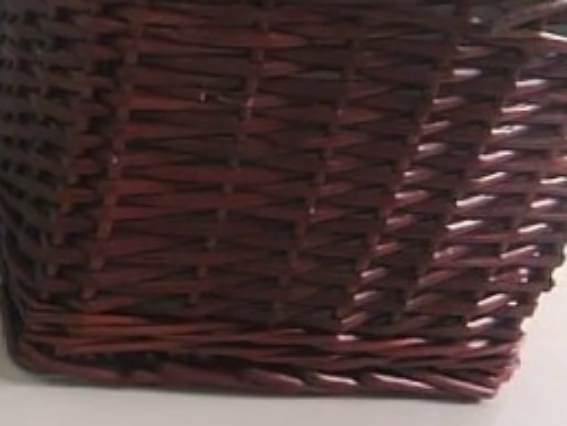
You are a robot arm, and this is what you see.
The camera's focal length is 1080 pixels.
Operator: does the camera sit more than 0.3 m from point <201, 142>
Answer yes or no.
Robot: yes
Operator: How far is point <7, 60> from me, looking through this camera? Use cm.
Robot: The depth is 58.3 cm.
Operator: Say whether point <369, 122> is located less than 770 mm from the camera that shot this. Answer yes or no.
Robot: yes
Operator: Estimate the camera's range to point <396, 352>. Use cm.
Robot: Approximately 55.6 cm.
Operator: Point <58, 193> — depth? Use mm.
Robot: Somewhere near 470 mm.
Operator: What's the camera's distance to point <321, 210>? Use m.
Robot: Its depth is about 0.500 m.
